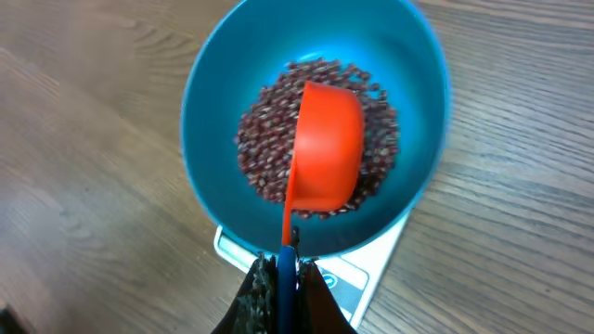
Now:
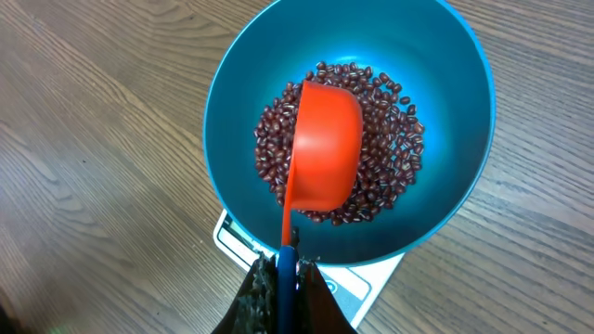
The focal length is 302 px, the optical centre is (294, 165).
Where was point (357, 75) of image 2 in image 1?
[327, 69]
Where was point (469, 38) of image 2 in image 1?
[415, 17]
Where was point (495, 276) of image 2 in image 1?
[492, 250]
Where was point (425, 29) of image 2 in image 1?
[378, 14]
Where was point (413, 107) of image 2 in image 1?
[384, 92]
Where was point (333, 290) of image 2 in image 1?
[333, 284]
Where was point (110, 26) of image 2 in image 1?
[96, 58]
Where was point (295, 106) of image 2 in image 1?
[273, 108]
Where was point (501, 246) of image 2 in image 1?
[494, 218]
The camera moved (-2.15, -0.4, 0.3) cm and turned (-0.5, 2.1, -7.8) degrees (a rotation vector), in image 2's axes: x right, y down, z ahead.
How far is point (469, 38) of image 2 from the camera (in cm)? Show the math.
In image 1: (415, 17)
Lens distortion: small
Without the rotation = (415, 17) rotated by (0.5, -2.1, 7.8) degrees = (422, 33)
Shift in x = 422 - 469 = -47 px
Pixels from centre = 422 - 294 = 128 px
Depth = (focal length * move right - pixels from centre * move ahead) / shift = (302 * (-2.15) - 128 * 0.3) / (-47) = (-649.3 - 38.4) / (-47) = -687.7 / (-47) = 14.6 cm
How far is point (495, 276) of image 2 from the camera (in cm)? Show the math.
In image 1: (492, 250)
Lens distortion: small
Without the rotation = (492, 250) rotated by (0.5, -2.1, 7.8) degrees = (463, 270)
Shift in x = 463 - 495 = -32 px
Pixels from centre = 463 - 294 = 169 px
Depth = (focal length * move right - pixels from centre * move ahead) / shift = (302 * (-2.15) - 169 * 0.3) / (-32) = (-649.3 - 50.7) / (-32) = -700 / (-32) = 21.9 cm
